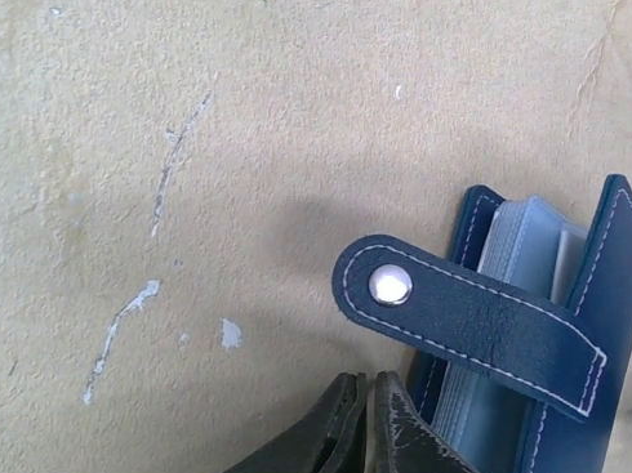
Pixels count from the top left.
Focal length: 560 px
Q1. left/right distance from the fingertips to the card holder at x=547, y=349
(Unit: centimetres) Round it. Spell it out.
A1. right by four centimetres

